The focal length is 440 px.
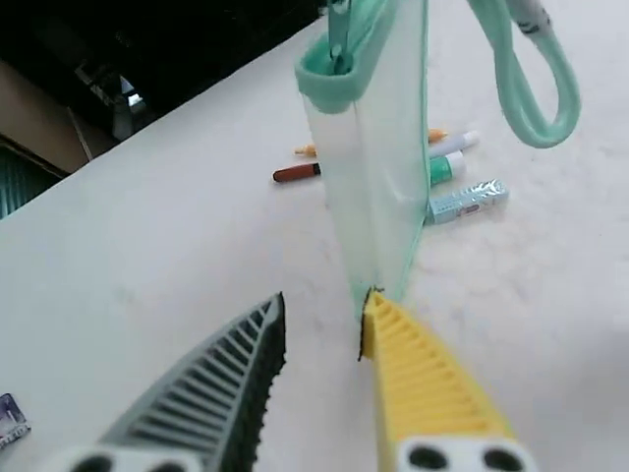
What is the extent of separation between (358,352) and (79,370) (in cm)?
27.7

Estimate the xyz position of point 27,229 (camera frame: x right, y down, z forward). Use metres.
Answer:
(-0.374, -0.008, 0.581)

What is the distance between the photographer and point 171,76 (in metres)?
0.679

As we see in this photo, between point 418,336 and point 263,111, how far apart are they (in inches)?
18.61

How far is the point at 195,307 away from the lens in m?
0.419

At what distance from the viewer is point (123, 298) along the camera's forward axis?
0.458 m

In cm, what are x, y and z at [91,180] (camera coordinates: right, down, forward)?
(-29.3, -7.3, 58.8)

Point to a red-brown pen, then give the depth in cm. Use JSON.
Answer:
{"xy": [297, 174], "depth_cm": 45.3}

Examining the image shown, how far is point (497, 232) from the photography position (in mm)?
355

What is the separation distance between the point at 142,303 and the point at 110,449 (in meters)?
0.395

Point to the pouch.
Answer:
[369,167]

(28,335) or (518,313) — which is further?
(28,335)

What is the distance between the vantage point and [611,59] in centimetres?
41.1

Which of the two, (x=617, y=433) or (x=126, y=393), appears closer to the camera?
(x=617, y=433)

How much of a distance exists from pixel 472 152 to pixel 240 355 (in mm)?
359

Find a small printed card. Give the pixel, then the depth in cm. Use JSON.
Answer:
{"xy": [8, 418], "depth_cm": 41.8}

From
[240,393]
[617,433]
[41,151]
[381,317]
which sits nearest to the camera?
[240,393]

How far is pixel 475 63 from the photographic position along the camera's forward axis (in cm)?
46.8

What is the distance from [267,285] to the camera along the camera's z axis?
402 mm

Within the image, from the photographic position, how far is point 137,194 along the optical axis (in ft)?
1.775
